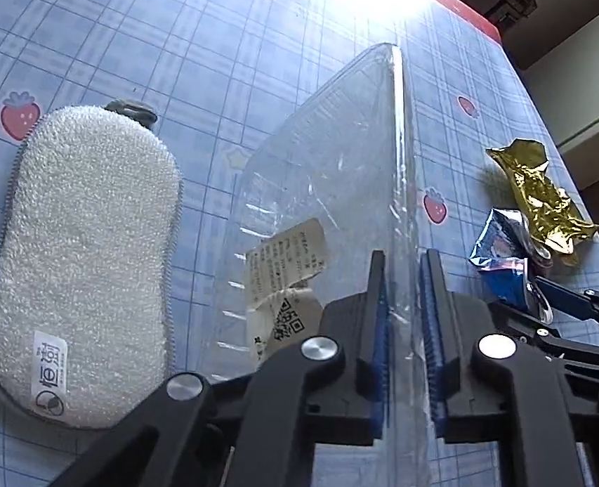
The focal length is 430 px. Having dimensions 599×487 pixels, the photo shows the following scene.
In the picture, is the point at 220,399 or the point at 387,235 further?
the point at 387,235

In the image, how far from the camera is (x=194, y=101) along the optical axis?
10.07 inches

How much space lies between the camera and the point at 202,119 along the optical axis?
25.5 cm

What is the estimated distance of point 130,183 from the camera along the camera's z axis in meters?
0.200

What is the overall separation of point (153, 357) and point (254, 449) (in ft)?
0.433

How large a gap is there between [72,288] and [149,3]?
0.204m

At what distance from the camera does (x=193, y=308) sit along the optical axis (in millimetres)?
215

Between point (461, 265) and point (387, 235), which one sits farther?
point (461, 265)

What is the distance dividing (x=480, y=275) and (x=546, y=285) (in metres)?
0.051

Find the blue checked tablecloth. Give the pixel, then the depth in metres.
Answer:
[50, 4], 0.218 metres

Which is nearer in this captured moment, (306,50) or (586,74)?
(306,50)

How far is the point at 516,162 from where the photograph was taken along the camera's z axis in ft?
1.273

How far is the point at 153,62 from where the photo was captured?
24.8 centimetres

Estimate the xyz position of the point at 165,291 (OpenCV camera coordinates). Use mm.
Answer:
(-65, 25, 200)

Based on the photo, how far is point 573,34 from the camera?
4.534 feet

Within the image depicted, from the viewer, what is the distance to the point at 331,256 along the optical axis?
144 mm

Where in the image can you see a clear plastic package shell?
[331, 187]

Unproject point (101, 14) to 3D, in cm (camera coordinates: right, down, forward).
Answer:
(-14.1, -13.9, 23.7)

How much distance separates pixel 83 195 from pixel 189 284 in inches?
2.71
